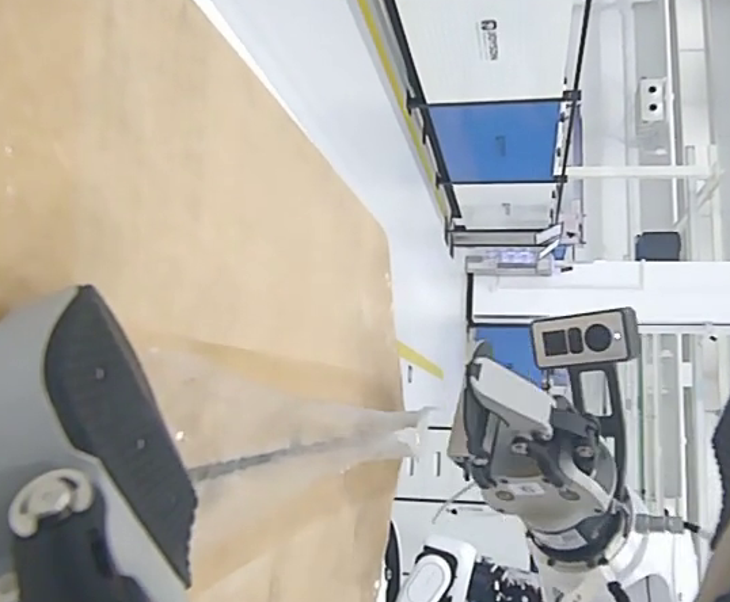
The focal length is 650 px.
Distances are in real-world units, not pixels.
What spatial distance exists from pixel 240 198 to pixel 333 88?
2774 mm

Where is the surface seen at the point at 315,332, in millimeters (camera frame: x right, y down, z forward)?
(-19, 13, 260)

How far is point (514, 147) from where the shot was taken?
180.71 inches

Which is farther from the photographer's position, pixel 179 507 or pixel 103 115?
pixel 103 115

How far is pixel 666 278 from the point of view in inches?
217.03

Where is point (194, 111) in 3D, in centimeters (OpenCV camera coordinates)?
(-4.4, -4.9, 17.3)

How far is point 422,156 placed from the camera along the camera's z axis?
4.679 m

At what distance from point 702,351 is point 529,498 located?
6.974 meters

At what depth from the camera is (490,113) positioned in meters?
4.184

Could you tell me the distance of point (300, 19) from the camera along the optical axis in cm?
243.9

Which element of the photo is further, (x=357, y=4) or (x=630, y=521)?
(x=357, y=4)

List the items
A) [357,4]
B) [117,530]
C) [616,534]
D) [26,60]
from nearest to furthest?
[117,530]
[26,60]
[616,534]
[357,4]

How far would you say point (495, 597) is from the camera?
2211 millimetres

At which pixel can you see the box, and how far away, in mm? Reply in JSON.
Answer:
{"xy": [92, 129], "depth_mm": 134}

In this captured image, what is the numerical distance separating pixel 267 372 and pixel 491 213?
5.759 meters

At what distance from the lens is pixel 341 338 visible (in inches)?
11.54

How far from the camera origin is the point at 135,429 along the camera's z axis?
0.326ft

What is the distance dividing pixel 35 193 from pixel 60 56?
2.7 cm
